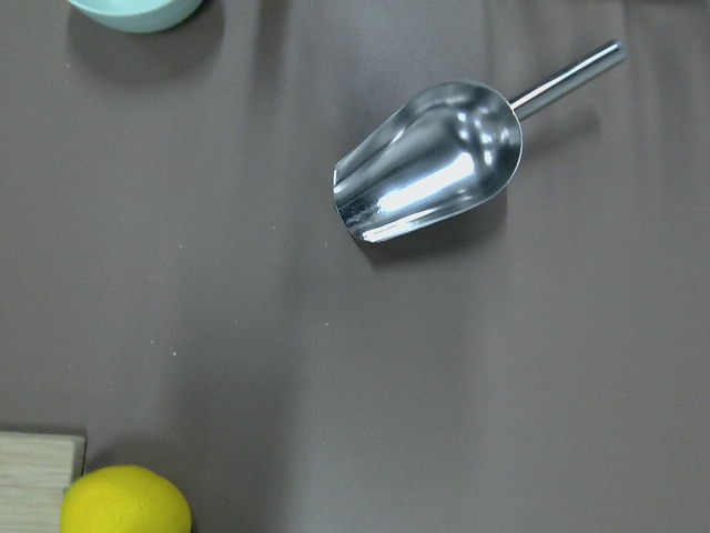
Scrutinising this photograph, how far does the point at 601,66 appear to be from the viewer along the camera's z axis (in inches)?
14.78

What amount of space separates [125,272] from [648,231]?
0.416 metres

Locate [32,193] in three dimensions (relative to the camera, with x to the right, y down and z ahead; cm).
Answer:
(-26.3, -5.8, 41.6)

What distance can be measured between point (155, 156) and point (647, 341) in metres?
0.417

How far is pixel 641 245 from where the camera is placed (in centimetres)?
40.7

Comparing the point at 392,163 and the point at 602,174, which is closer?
the point at 392,163

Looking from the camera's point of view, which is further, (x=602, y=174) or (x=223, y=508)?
(x=602, y=174)

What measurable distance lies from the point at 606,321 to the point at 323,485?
24.8cm

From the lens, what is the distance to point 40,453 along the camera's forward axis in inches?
14.34

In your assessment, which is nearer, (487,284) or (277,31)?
(487,284)

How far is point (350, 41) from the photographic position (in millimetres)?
441

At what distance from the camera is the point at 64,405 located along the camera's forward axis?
1.265 feet

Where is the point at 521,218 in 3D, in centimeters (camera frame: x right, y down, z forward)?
(13.3, -3.7, 41.2)

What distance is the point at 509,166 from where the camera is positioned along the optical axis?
1.232 ft

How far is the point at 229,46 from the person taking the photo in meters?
0.440

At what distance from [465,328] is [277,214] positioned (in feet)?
0.568

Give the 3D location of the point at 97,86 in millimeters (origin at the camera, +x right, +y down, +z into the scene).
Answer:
(-220, -151, 434)

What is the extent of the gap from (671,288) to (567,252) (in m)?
0.085

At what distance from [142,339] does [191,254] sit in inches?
2.93

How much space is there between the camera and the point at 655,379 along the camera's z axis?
389 millimetres

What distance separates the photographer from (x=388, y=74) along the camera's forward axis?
0.435 meters
